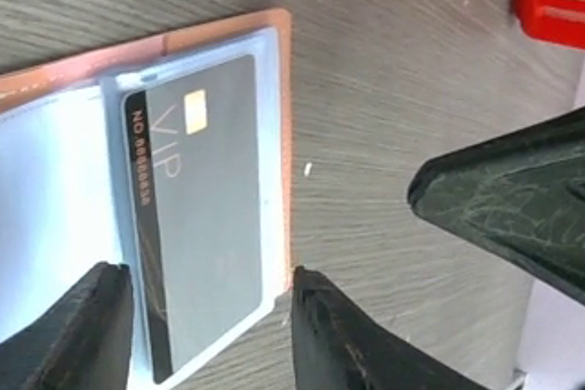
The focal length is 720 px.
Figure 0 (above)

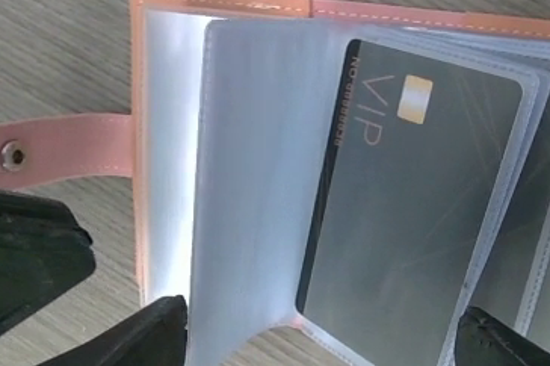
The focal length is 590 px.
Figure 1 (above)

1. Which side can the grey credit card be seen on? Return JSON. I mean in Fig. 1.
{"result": "right"}
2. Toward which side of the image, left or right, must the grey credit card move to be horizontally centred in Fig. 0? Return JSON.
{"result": "right"}
